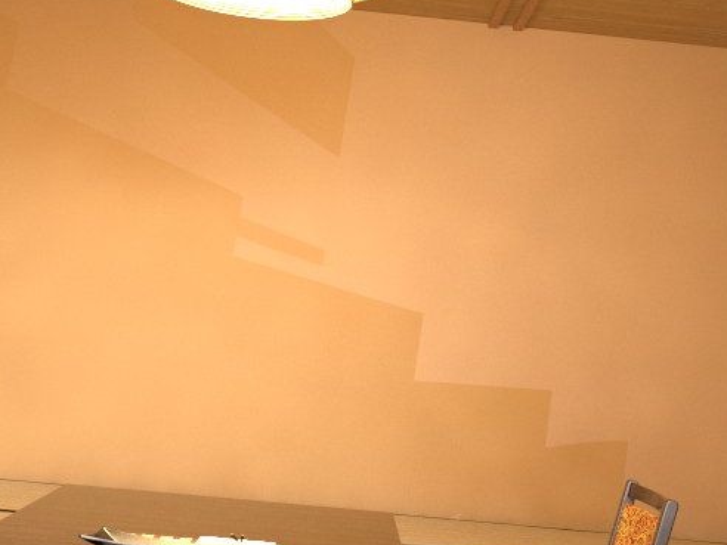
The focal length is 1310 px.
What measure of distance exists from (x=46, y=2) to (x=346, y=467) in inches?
109

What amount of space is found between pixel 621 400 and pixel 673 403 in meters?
0.26

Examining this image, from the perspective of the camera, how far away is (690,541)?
256 inches

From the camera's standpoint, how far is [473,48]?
665 cm

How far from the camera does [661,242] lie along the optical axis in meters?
6.62

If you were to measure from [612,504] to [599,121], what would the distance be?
1.94m

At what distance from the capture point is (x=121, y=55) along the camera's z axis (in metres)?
6.62

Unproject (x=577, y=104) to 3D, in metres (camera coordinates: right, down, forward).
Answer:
(1.08, -0.85, 6.65)

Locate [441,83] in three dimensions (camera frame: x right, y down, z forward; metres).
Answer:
(0.39, -0.95, 6.64)

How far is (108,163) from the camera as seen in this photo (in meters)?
6.60

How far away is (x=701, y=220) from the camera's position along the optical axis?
6633 mm

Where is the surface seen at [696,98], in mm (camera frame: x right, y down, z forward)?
(1687, -880, 6659)

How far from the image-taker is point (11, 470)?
6524 mm

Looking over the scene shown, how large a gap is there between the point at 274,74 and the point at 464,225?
1216 mm

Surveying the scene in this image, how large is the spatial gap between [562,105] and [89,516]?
13.0 ft

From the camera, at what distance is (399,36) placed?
665 cm

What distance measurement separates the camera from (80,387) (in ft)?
21.5

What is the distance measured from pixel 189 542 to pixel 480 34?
4.26 meters
